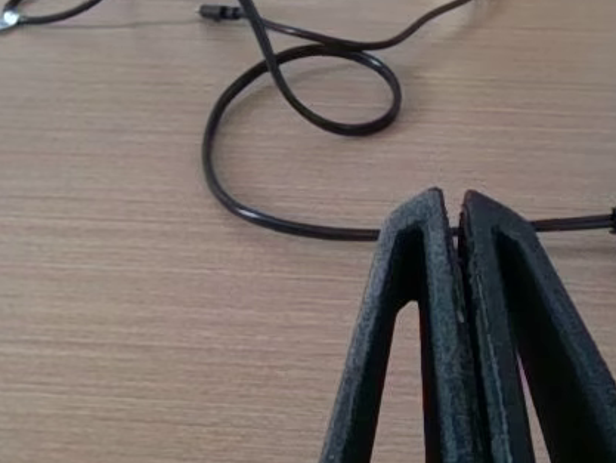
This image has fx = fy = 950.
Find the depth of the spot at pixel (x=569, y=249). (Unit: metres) The spot at pixel (x=569, y=249) sits about 0.30 m away.
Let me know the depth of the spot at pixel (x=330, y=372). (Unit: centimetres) I'd estimate 26 cm.
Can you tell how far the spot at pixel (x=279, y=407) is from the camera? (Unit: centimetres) Depth: 25 cm.
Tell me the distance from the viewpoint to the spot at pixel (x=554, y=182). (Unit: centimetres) 33 cm or so.
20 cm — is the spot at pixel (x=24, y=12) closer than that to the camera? no
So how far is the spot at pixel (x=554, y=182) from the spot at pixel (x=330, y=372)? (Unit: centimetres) Roughly 12 cm.
